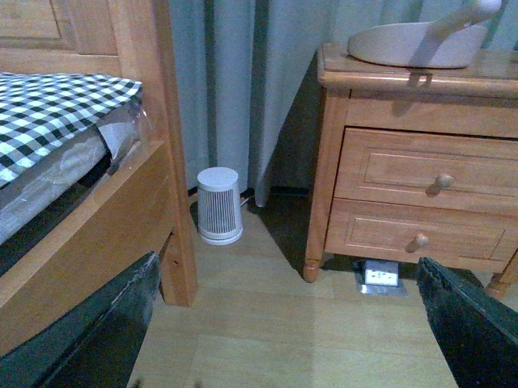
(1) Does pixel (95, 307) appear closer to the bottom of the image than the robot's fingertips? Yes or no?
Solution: yes
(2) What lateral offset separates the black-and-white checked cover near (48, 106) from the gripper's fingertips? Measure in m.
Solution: 0.219 metres left
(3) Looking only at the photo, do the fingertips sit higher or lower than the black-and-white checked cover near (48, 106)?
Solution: lower
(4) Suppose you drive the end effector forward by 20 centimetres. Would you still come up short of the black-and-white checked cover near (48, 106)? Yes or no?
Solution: yes
